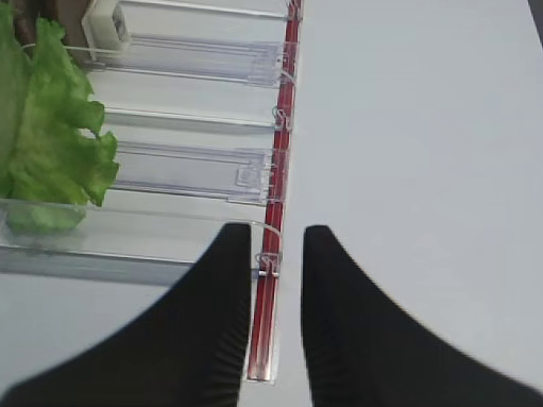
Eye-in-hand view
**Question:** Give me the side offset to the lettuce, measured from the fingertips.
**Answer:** 0.136 metres to the left

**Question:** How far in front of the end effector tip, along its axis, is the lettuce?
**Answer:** approximately 0.163 metres

